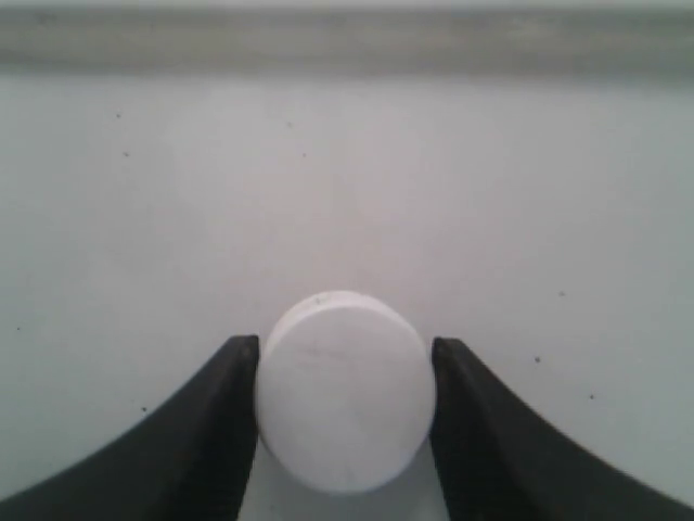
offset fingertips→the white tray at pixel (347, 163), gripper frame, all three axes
0.001 m to the left / 0.040 m up / 0.039 m forward.
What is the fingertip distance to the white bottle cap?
0.022 m.
